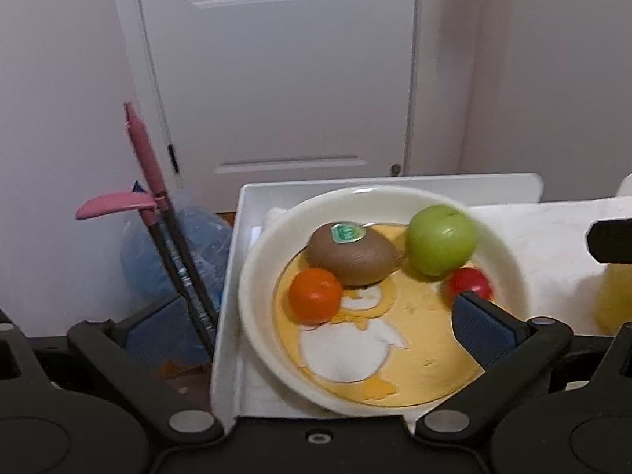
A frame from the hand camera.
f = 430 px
Q1. How wide is the green apple, for grasping purposes in centimetres? A rough figure will do. Format: JSON
A1. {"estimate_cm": 5}

Q2. Could you estimate how far the bowl is from the camera in centimetres? A rough figure will do. Format: JSON
A2. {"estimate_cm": 32}

